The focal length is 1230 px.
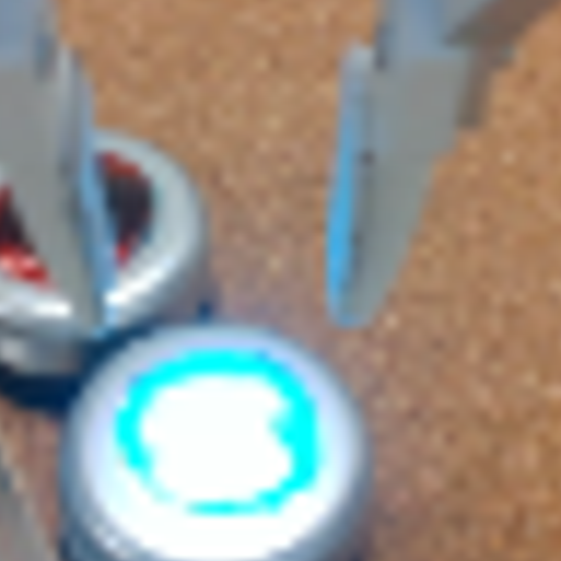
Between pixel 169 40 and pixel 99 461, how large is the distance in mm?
188

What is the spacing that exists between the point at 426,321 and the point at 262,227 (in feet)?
0.181

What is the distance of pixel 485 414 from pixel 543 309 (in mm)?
38

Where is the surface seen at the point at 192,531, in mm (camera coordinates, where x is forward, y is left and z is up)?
(244, 17, -50)

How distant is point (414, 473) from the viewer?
299mm

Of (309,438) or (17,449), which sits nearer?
(309,438)

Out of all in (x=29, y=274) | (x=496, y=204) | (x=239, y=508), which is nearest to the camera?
(x=239, y=508)

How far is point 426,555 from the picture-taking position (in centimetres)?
28.5

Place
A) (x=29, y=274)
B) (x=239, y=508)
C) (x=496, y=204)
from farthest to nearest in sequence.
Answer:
1. (x=496, y=204)
2. (x=29, y=274)
3. (x=239, y=508)

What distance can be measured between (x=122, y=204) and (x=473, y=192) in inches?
4.34

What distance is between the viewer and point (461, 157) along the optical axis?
36.6 centimetres

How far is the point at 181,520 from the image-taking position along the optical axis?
24.5 cm

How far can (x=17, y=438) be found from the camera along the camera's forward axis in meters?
0.304

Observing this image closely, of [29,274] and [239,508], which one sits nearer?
[239,508]

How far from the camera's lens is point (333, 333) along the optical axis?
0.326m

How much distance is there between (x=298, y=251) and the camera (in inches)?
13.53

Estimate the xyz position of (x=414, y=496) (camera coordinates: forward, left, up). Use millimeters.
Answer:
(295, -32, -52)

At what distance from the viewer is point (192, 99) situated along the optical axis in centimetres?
38.3

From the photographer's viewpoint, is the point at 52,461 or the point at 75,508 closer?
the point at 75,508

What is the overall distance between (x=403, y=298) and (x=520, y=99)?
0.291 feet

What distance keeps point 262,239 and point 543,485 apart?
0.103 m

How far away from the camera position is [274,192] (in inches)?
14.07

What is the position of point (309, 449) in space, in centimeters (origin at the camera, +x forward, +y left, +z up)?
(25.5, -0.6, -3.5)
